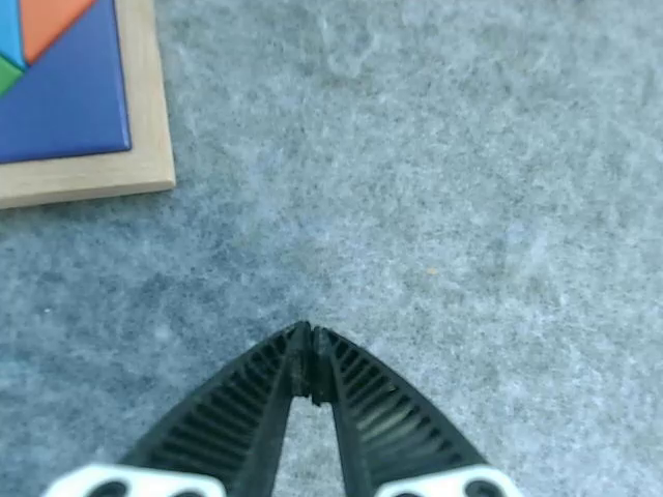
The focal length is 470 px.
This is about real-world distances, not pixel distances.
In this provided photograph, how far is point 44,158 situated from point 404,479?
120 millimetres

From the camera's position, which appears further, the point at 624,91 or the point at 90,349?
the point at 624,91

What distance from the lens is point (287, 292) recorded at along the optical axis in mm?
137

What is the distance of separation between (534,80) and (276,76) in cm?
9.0

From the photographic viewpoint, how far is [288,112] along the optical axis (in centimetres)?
14.6

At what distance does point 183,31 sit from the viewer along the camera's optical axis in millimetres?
144

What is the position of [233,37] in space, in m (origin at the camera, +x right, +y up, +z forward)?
(-0.035, 0.066, 0.147)

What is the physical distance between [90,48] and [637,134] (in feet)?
0.593

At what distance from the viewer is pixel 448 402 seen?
141mm

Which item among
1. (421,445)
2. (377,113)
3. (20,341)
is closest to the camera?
(421,445)

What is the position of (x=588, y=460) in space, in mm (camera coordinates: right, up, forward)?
(76, -66, 146)

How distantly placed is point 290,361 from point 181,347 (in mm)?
38

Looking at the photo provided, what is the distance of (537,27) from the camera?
168mm

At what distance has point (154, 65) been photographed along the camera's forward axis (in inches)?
5.29

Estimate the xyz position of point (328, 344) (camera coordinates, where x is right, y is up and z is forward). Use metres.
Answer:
(-0.004, -0.023, 0.114)

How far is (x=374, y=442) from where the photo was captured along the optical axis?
0.281ft

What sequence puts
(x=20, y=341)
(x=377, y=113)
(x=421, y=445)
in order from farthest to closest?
(x=377, y=113) > (x=20, y=341) > (x=421, y=445)

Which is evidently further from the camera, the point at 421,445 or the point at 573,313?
the point at 573,313

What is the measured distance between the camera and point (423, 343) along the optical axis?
0.142 meters

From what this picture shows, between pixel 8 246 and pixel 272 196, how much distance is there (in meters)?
0.072

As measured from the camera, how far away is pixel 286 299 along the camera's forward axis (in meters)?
0.137

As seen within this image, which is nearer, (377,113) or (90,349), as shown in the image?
(90,349)

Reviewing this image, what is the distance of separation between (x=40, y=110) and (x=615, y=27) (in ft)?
0.641
